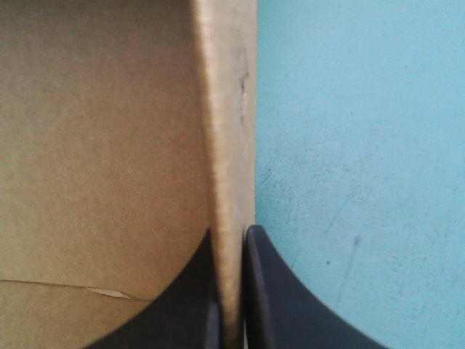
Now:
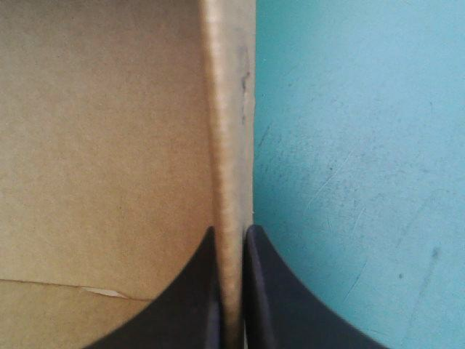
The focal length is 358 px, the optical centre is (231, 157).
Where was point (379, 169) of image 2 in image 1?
[310, 169]
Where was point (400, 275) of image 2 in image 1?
[328, 262]
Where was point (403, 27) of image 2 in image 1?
[328, 48]
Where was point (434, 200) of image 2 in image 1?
[354, 195]
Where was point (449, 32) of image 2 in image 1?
[366, 53]
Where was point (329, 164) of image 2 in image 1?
[267, 166]
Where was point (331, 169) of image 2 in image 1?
[269, 170]
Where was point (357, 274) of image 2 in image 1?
[291, 262]
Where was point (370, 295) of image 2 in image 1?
[302, 281]
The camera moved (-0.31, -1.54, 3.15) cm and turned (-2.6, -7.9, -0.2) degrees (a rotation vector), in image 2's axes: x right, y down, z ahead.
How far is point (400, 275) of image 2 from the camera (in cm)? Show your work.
Same point in image 1: (328, 262)
Lens distortion: small
With the camera's turn undone = (328, 262) rotated by (2.6, 7.9, 0.2) degrees = (381, 250)
Parallax in y = 250 − 275 = -25 px
Pixels from centre = 250 − 157 = 93 px
Depth = (focal length × move down − pixels from centre × move ahead) / parallax = (358 × (-1.54) − 93 × 3.15) / (-25) = (-551.32 − 292.95) / (-25) = -844.27 / (-25) = 33.8 cm
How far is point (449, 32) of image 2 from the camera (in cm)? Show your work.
Same point in image 1: (366, 53)
Lens distortion: small
With the camera's turn undone = (366, 53) rotated by (2.6, 7.9, 0.2) degrees = (429, 28)
Parallax in x = 429 − 449 = -20 px
Pixels from centre = 429 − 231 = 198 px
Depth = (focal length × move right − pixels from centre × move ahead) / parallax = (358 × (-0.31) − 198 × 3.15) / (-20) = (-110.98 − 623.7) / (-20) = -734.68 / (-20) = 36.7 cm
